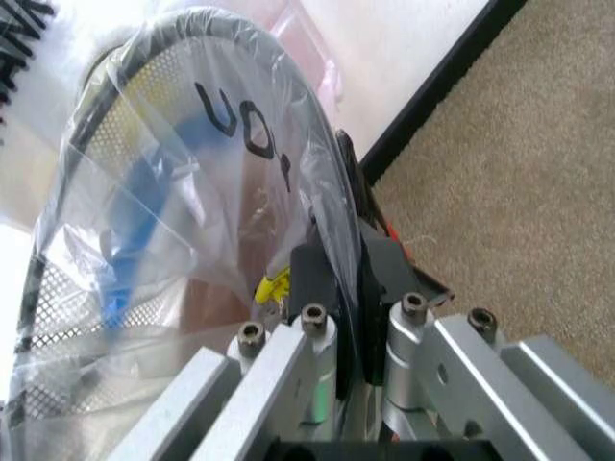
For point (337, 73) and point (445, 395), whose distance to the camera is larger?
point (337, 73)
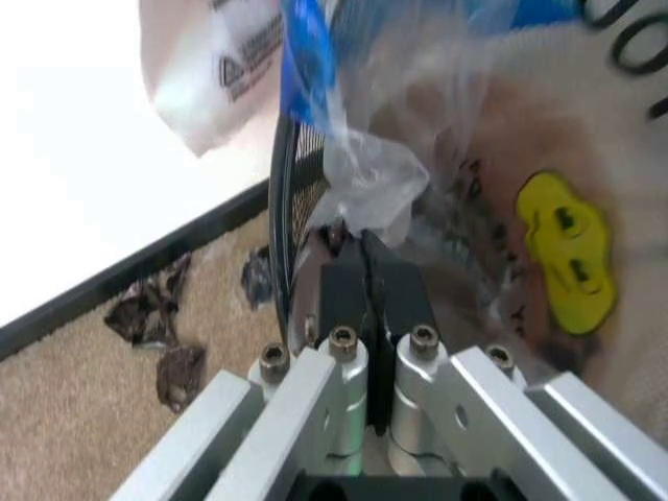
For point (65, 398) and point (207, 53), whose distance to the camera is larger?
point (65, 398)
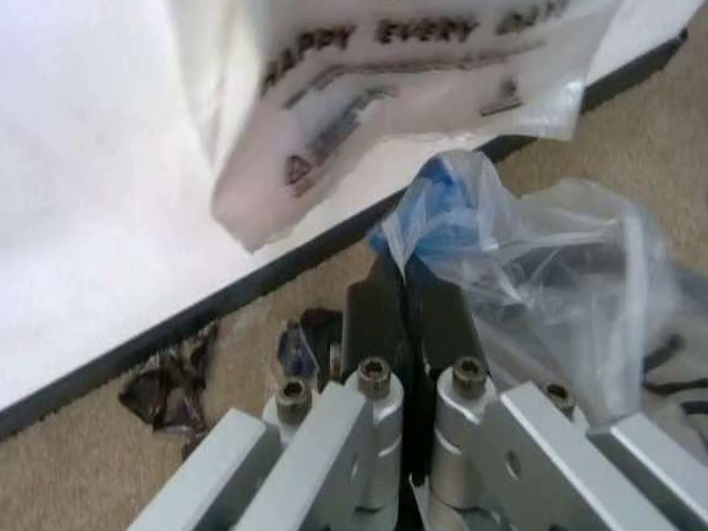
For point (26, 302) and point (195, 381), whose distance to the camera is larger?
point (195, 381)
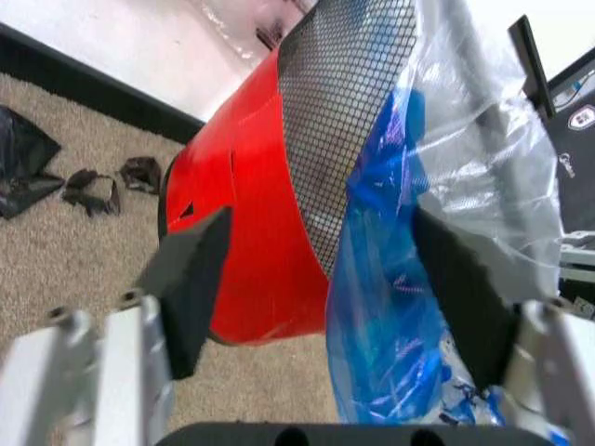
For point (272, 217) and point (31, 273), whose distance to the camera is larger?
point (31, 273)
